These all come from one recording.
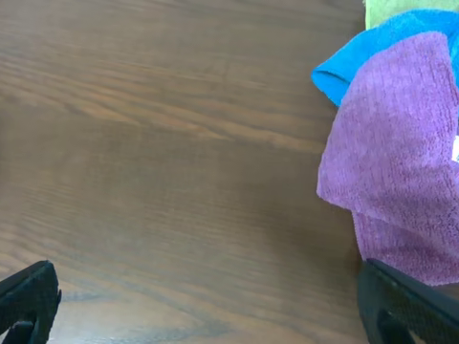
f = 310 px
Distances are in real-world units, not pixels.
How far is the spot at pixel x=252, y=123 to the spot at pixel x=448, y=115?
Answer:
17.4 centimeters
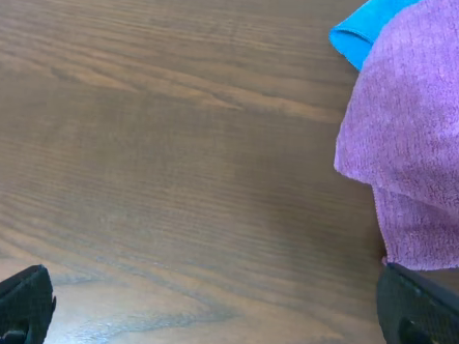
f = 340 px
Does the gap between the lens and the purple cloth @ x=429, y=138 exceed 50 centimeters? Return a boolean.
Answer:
false
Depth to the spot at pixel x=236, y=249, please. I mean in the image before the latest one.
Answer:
28.7 centimeters
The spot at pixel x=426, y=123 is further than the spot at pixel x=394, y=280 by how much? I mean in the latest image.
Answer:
17.3 centimeters
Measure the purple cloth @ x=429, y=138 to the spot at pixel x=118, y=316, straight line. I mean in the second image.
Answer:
27.4 centimeters
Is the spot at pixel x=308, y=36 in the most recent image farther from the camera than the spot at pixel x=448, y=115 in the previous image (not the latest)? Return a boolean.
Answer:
true
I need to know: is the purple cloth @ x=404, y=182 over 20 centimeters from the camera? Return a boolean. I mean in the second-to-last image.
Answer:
true
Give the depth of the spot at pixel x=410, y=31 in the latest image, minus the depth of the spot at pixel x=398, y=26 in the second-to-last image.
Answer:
-5.5 centimeters
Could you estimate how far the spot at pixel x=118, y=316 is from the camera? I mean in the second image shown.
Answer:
25.5 centimeters
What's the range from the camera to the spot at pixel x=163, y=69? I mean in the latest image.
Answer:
34.6 centimeters
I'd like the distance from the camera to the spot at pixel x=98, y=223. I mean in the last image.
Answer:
28.3 centimeters
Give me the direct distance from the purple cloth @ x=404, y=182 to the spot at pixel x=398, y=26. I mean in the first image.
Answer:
18.1 centimeters
